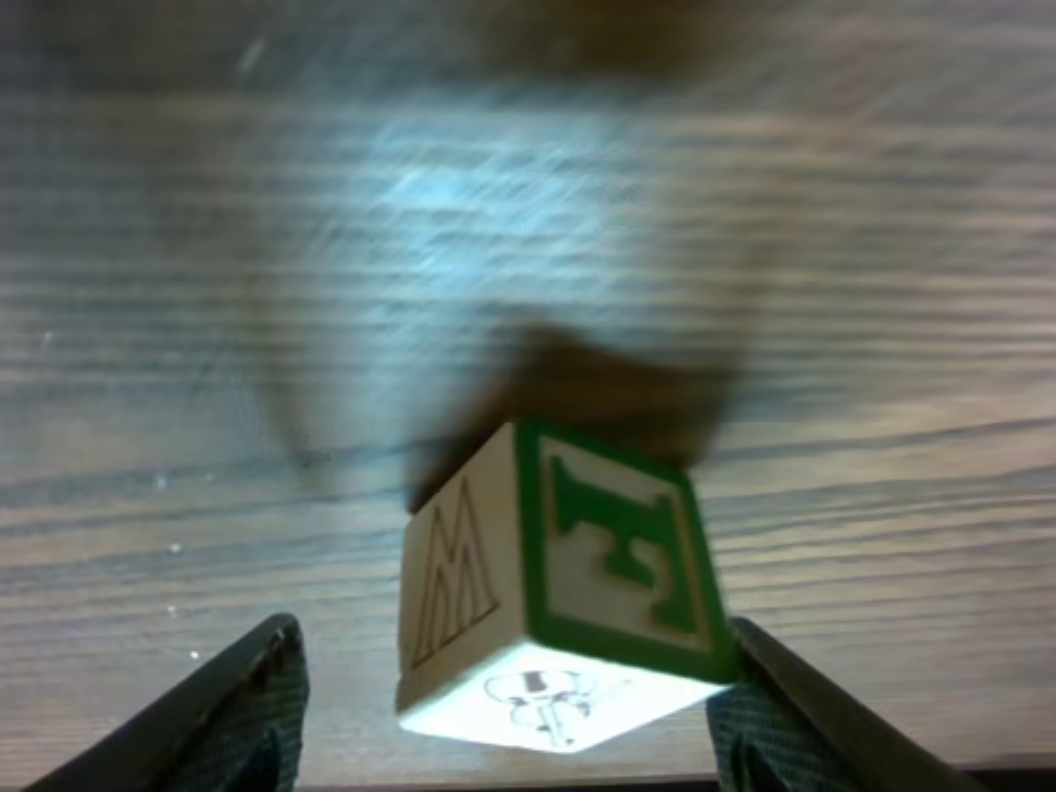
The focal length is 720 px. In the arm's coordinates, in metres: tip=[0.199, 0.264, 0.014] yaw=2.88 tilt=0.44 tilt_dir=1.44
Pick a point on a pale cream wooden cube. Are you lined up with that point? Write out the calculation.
Pale cream wooden cube: pixel (562, 619)
Going straight down, the gripper lands at: (502, 655)
Offset right in the picture ≈ 0.006 m
Offset up in the picture ≈ 0.022 m
Picture right, in the arm's axes = (cos(yaw), sin(yaw)) = (cos(2.88), sin(2.88)) = (-0.966, 0.259)
Picture up, in the arm's axes = (-sin(yaw), cos(yaw)) = (-0.259, -0.966)
Move = offset right × picture right + offset up × picture up = 0.006 × (-0.966, 0.259) + 0.022 × (-0.259, -0.966) = (-0.011, -0.020) m
Target = tip + move = (0.199, 0.264) + (-0.011, -0.020) = (0.188, 0.244) m
Distance to move = √((-0.011)² + (-0.020)²) = 0.023 m
Lined up (within 0.02 m)? 0.023 ≥ 0.02, so no
